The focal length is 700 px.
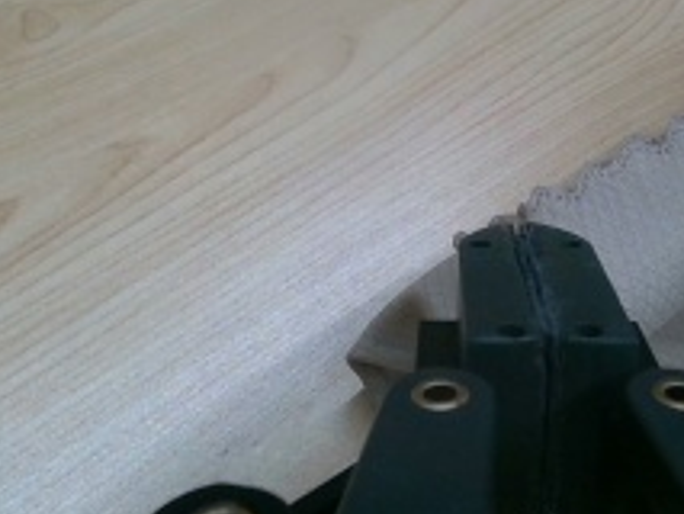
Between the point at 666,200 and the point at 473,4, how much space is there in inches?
6.06

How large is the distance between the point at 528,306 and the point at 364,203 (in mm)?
124

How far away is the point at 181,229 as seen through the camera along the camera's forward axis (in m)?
0.197

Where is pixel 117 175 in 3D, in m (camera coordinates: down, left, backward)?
(-0.023, 0.062, -0.206)

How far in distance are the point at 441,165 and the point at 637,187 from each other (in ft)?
0.295

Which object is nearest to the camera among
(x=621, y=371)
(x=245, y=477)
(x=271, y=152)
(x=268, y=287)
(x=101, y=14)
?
(x=621, y=371)

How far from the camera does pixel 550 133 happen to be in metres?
0.225

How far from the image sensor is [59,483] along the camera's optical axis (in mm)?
161

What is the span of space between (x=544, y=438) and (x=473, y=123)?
0.162m

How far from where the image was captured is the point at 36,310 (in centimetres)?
18.3

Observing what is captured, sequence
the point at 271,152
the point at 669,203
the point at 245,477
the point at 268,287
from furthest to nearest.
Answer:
1. the point at 271,152
2. the point at 268,287
3. the point at 245,477
4. the point at 669,203

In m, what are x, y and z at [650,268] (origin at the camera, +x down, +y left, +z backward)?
(0.002, -0.057, -0.122)

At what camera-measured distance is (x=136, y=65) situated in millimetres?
229

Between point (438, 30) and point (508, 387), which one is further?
point (438, 30)

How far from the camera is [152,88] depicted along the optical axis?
22.4cm

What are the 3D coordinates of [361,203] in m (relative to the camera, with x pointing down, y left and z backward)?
(-0.015, -0.006, -0.205)

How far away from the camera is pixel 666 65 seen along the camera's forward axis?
248 millimetres

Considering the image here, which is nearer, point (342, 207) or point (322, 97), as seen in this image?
point (342, 207)

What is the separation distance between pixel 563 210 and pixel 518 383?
0.184 ft

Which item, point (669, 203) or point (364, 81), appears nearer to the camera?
point (669, 203)

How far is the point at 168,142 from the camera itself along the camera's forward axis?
0.699 feet

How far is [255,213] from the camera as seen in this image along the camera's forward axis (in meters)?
0.201
